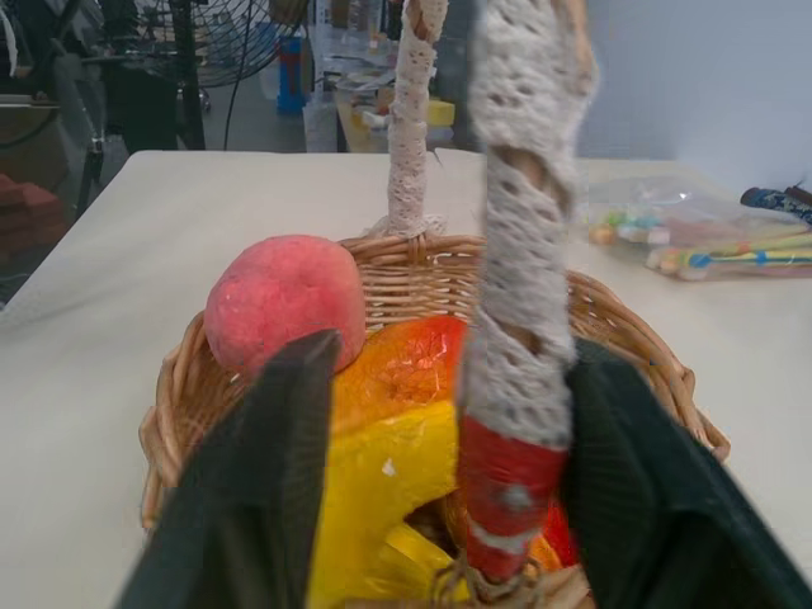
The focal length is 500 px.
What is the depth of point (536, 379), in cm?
7.0
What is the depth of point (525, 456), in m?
0.07
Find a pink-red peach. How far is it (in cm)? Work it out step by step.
Pixel: (292, 286)
Endpoints: (206, 311), (362, 298)
Span in pixels = sqrt((362 - 206)**2 + (311 - 298)**2) = 157 px
Real span ~ 5.8 cm
Depth = focal length * real span / span in pixels = 500 * 5.8 / 157 = 18.5 cm
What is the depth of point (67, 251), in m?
0.43
